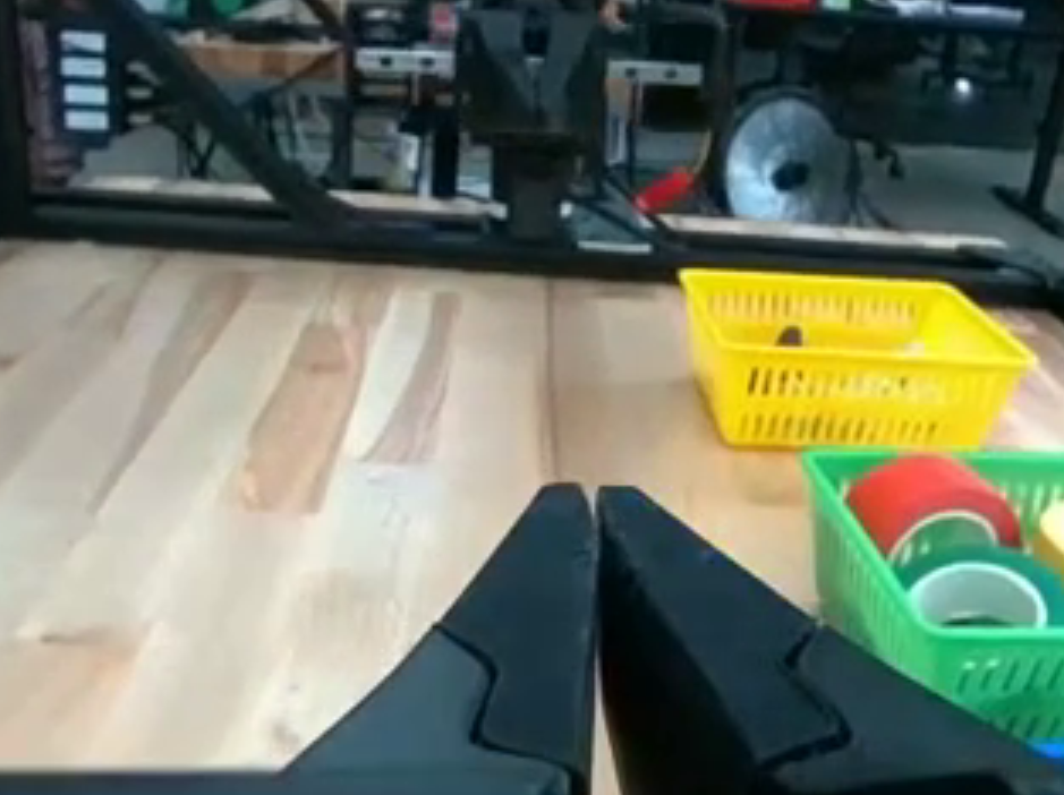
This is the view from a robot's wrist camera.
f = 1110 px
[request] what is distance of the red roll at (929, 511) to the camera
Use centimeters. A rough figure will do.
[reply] Its depth is about 37 cm.
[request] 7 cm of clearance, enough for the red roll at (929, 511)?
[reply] yes
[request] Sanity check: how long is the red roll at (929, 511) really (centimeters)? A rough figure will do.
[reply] close to 5 cm
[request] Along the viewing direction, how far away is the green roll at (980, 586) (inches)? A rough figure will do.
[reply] That's 14 in.
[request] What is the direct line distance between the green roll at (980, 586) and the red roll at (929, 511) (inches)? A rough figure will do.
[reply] Roughly 1 in in a straight line.
